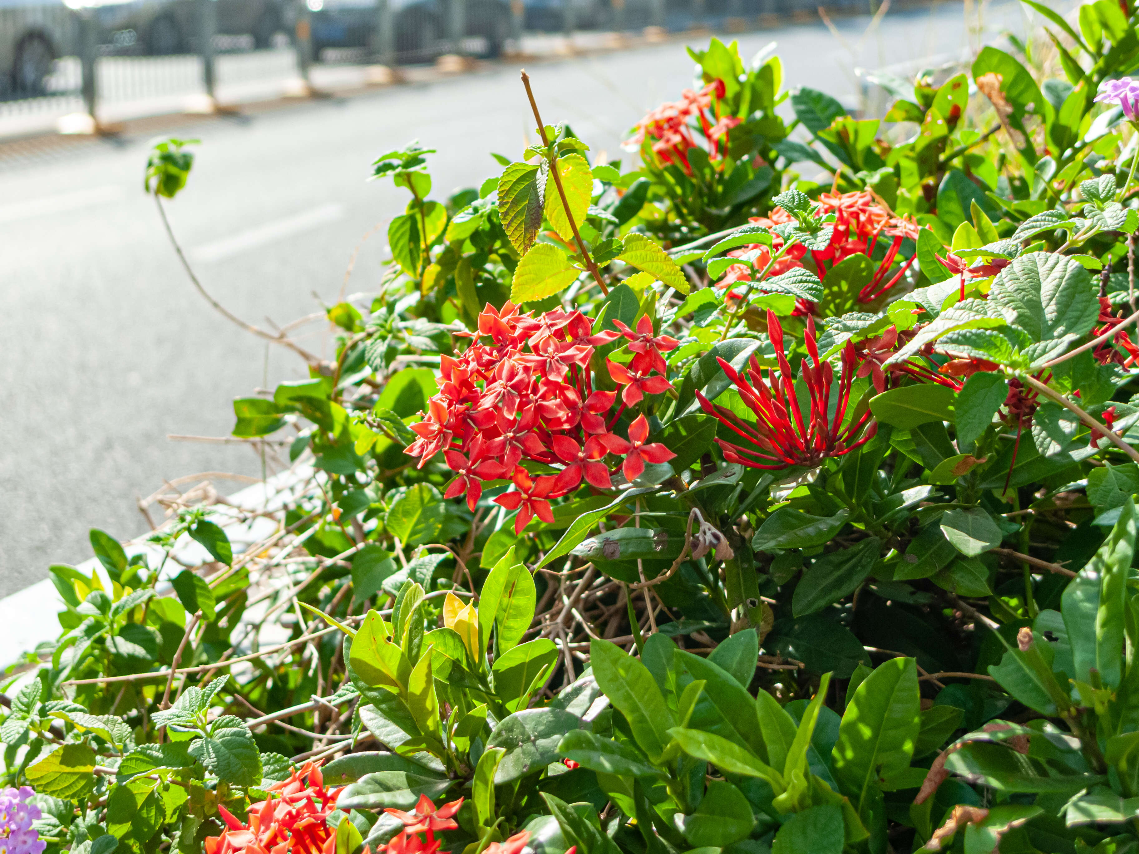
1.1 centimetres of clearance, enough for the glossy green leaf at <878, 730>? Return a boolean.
false
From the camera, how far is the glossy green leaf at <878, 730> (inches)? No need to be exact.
18 inches
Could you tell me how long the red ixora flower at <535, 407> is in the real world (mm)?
97 millimetres
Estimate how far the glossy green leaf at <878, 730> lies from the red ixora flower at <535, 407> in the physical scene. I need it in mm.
152 millimetres
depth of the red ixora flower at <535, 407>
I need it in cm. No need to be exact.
48 centimetres
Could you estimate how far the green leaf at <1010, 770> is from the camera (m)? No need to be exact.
0.43 metres
